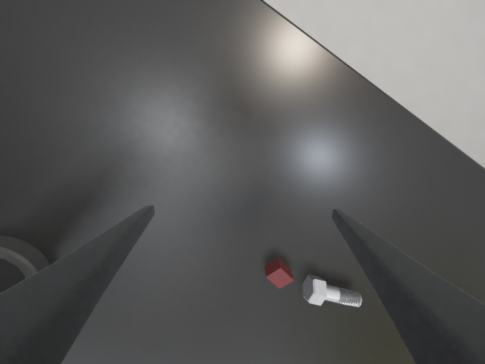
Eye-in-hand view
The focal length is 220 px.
Work out which of the point at (406, 49) and the bolt at (323, 291) is closer to the camera.

bolt at (323, 291)

Work out which of the block at (278, 273) and the point at (483, 103) is closer to the camera.

block at (278, 273)

Work out which of the point at (301, 360) and the point at (178, 275) is closer to the camera.

point at (178, 275)

